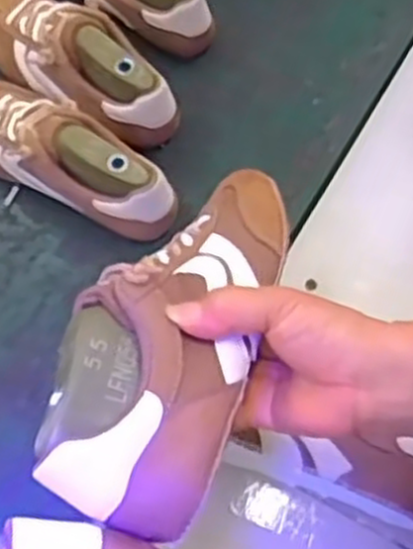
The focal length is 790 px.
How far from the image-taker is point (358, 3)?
0.787 meters

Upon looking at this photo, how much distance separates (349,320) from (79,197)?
347mm

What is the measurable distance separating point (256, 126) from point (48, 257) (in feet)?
0.728

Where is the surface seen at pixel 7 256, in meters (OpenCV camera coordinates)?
(-0.171, -0.016, 0.719)

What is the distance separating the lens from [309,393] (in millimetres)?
398

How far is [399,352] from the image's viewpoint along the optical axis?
15.05 inches

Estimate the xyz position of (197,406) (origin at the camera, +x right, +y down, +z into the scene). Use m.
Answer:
(-0.003, 0.063, 0.385)

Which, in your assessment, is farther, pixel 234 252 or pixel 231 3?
pixel 231 3

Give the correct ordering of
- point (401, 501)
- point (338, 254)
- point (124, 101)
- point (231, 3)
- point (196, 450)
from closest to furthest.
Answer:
point (196, 450), point (401, 501), point (338, 254), point (124, 101), point (231, 3)

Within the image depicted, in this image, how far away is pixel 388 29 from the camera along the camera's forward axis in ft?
2.526

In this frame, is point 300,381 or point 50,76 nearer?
point 300,381

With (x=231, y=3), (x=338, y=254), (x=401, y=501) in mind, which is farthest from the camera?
(x=231, y=3)

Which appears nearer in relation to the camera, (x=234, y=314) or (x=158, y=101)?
(x=234, y=314)

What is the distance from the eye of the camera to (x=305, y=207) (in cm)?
69.0

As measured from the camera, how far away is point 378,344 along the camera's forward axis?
1.263 feet

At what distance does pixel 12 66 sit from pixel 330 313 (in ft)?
1.601

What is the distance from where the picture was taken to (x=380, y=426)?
1.286 feet

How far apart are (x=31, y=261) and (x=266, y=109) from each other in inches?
10.07

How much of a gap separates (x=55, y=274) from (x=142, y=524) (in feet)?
1.185

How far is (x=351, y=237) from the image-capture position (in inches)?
24.93

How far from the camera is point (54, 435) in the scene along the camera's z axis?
37.0 cm

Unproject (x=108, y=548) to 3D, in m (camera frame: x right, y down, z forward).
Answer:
(-0.042, 0.121, 0.363)

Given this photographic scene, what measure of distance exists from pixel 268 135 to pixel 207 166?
65 millimetres
